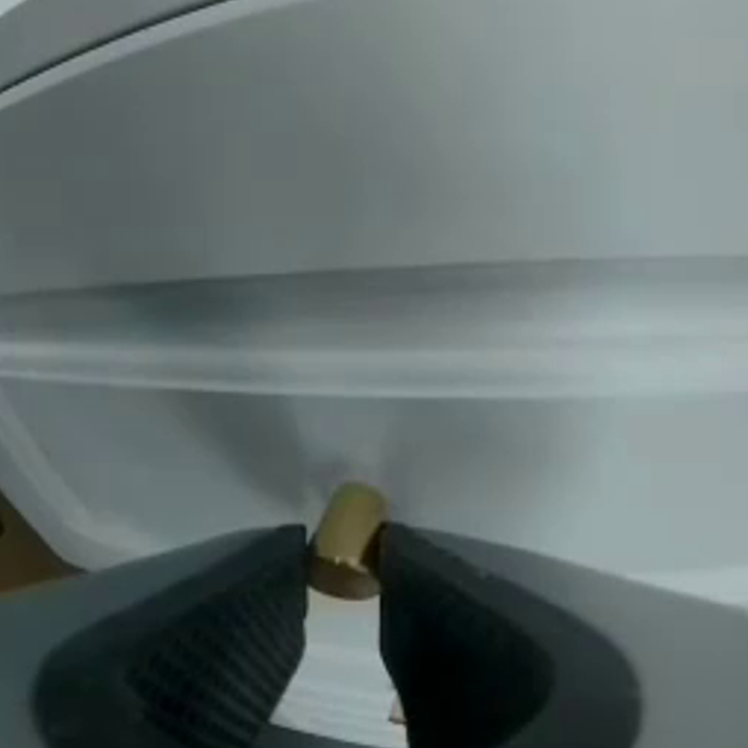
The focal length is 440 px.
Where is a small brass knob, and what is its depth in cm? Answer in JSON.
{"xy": [340, 569], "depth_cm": 8.6}
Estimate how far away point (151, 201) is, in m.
0.084
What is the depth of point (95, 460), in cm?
13.3
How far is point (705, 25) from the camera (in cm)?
4.9
